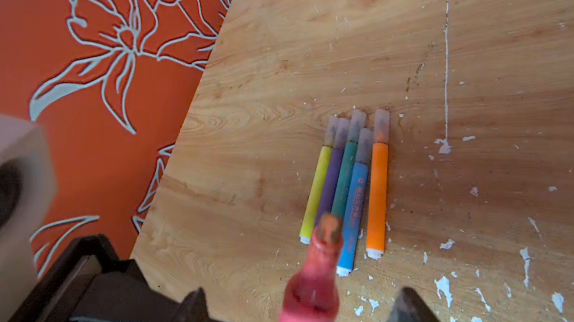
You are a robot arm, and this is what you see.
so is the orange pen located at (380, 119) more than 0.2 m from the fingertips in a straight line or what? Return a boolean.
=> True
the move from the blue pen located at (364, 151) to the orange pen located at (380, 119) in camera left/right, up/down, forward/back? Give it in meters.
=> 0.017 m to the right; 0.030 m up; 0.001 m forward.
